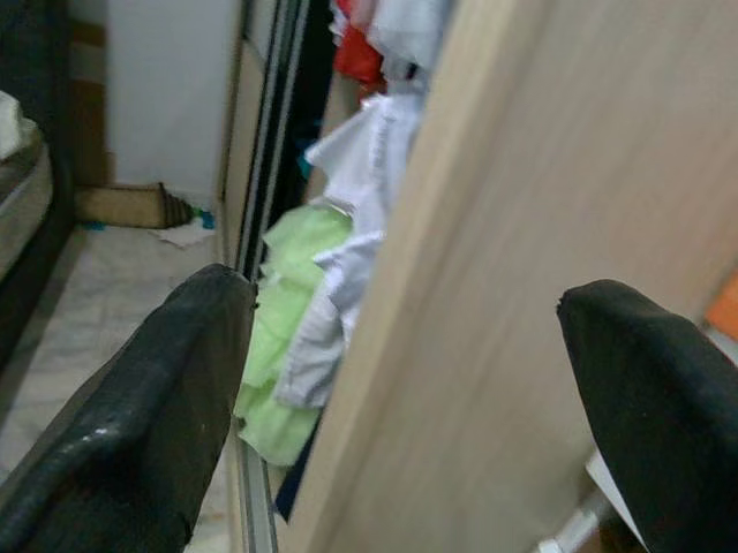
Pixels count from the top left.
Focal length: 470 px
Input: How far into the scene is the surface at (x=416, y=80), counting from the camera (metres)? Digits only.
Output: 0.627
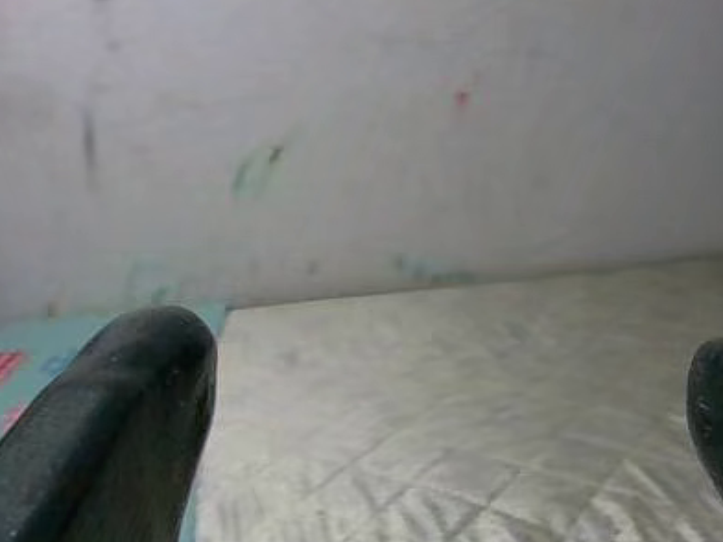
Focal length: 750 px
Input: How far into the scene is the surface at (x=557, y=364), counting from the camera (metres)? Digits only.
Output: 1.128
